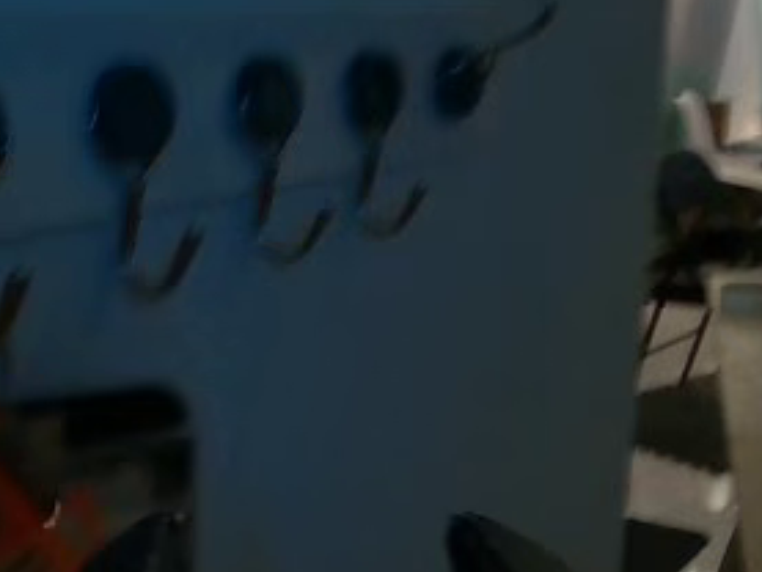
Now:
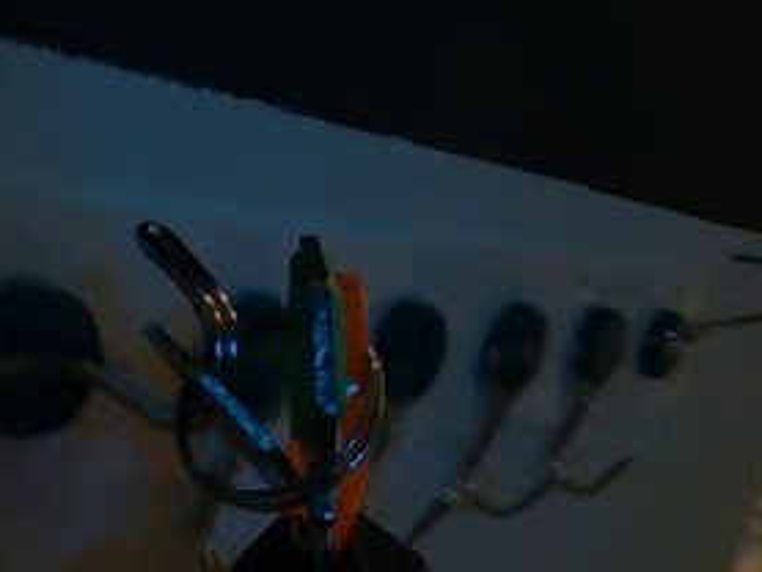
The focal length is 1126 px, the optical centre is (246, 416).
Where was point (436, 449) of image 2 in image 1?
[210, 205]
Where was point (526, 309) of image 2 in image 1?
[273, 60]
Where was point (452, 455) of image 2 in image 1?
[232, 209]
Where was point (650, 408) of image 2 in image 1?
[465, 146]
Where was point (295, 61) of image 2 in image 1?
out of view
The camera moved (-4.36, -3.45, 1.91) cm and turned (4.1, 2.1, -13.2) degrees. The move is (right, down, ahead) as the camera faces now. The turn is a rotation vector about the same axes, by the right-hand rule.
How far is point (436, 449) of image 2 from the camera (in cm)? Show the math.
In image 1: (210, 205)
Lens distortion: small
With the camera's turn undone = (210, 205) rotated by (-4.1, -2.1, 13.2) degrees = (209, 279)
Parallax in x = 209 - 436 = -227 px
Pixels from centre = 209 - 246 = -37 px
Depth = (focal length * move right - pixels from centre * move ahead) / parallax = (1126 * (-4.36) - (-37) * 1.91) / (-227) = (-4909.36 - (-70.67)) / (-227) = -4838.69 / (-227) = 21.3 cm
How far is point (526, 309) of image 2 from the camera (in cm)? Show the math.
In image 1: (273, 60)
Lens distortion: small
With the camera's turn undone = (273, 60) rotated by (-4.1, -2.1, 13.2) degrees = (302, 157)
Parallax in x = 302 - 526 = -224 px
Pixels from centre = 302 - 246 = 56 px
Depth = (focal length * move right - pixels from centre * move ahead) / parallax = (1126 * (-4.36) - 56 * 1.91) / (-224) = (-4909.36 - 106.96) / (-224) = -5016.32 / (-224) = 22.4 cm
